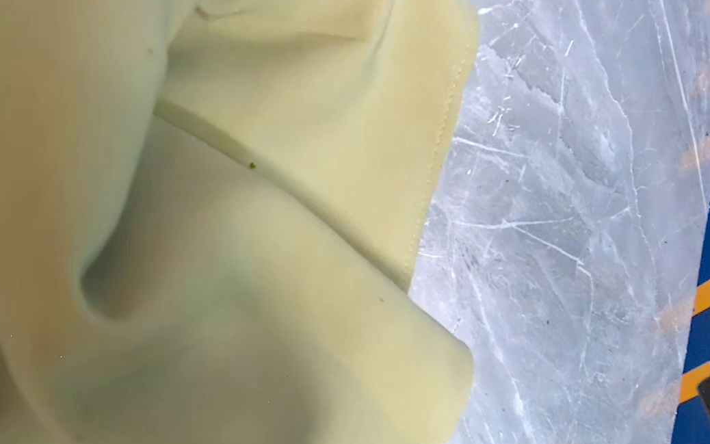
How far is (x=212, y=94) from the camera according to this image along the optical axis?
13.5 centimetres

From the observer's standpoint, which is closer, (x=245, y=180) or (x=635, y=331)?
(x=245, y=180)

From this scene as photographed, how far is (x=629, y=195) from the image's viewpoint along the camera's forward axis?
39.7cm

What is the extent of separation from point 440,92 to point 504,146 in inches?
3.25

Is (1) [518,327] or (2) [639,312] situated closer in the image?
(1) [518,327]

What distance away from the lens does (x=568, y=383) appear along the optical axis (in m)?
0.349

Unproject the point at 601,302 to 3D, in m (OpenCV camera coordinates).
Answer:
(0.164, 0.054, 0.376)

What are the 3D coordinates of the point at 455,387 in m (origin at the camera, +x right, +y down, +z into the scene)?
(0.031, 0.052, 0.164)

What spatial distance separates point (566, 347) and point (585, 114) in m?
0.141

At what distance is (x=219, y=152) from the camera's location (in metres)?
0.129

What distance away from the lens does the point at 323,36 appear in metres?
0.158

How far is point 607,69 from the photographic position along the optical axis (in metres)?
0.361

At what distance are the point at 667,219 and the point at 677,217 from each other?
21mm

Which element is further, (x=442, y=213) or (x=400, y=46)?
(x=442, y=213)

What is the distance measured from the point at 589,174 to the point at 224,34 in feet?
0.935

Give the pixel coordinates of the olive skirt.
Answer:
[20, 160]

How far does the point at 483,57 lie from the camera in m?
0.266

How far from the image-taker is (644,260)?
1.388ft
